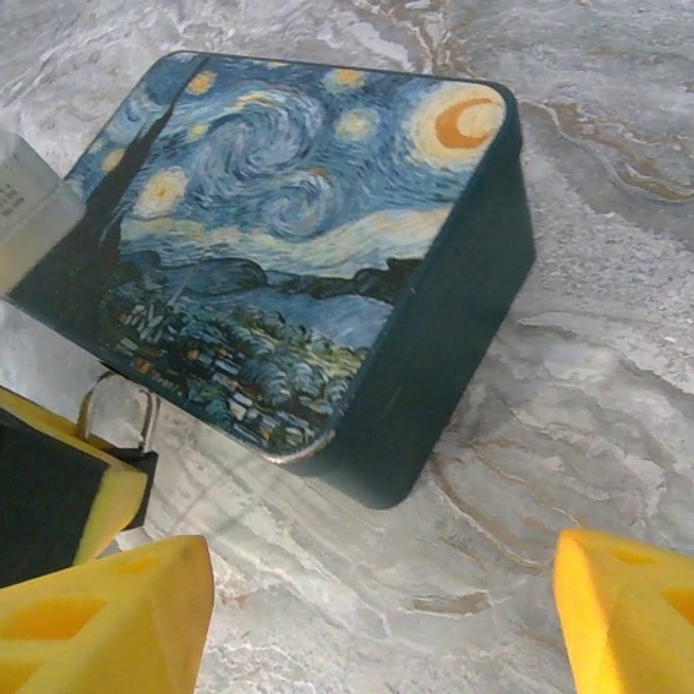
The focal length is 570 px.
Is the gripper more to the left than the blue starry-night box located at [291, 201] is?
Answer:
no
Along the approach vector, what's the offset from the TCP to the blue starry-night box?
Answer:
110 millimetres
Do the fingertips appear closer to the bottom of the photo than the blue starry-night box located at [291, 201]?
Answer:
yes
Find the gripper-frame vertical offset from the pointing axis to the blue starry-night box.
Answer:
38 millimetres up
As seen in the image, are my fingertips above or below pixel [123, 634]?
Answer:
above
